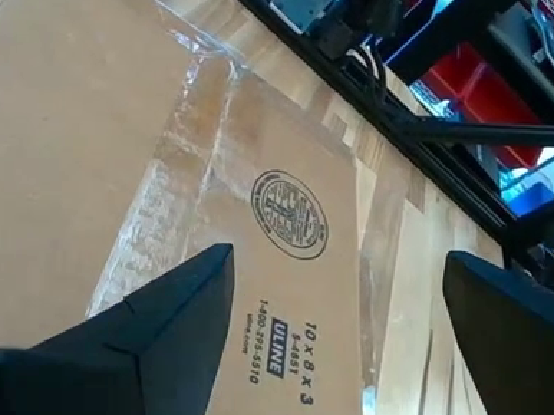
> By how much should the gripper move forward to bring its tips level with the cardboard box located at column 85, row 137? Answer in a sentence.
The along-axis distance from the fingertips to the cardboard box located at column 85, row 137 works out to 90 millimetres.
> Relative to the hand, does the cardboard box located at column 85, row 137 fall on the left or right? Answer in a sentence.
For alignment with the cardboard box located at column 85, row 137, the direction of travel is left.
